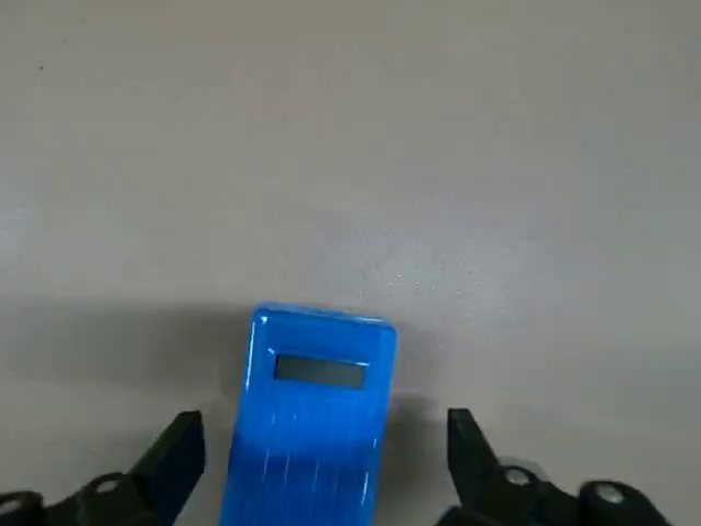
camera depth of the eraser at column 311, row 412 = 14.5 cm
depth reading for the point at column 413, row 59 = 19.3 cm
depth at the point at column 163, row 170 = 18.4 cm
depth at the point at column 658, row 419 = 18.0 cm
point-to-point distance the point at column 537, row 353–the eraser at column 311, row 412 = 10.1 cm
